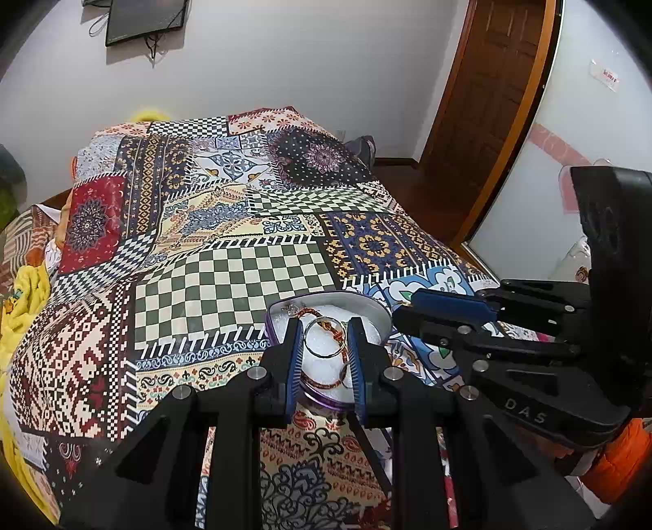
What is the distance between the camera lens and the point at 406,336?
0.225m

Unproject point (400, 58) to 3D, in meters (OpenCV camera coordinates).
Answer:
(0.514, -1.425, 1.254)

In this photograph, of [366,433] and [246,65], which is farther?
[246,65]

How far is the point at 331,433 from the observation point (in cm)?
14.8

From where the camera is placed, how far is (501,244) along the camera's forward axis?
3.292ft

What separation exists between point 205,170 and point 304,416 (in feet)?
1.569

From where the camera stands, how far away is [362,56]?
1.171 metres

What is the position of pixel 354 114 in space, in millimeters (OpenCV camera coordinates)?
(191, -1021, 1504)

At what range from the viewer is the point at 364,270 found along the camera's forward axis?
27.9 cm

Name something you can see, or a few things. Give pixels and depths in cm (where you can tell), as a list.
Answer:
- purple heart-shaped box [369, 312]: 20.7 cm
- bed [228, 281]: 22.4 cm
- silver hoop [324, 337]

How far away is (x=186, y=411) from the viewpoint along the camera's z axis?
57mm

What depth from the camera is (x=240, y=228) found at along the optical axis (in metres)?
0.277

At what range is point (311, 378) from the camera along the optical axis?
150 millimetres

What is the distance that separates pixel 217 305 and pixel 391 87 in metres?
1.872

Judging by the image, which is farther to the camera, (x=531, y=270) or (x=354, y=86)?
(x=354, y=86)

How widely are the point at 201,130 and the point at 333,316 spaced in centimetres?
67.4

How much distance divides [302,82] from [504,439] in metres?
1.586

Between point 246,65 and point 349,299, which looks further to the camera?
point 246,65
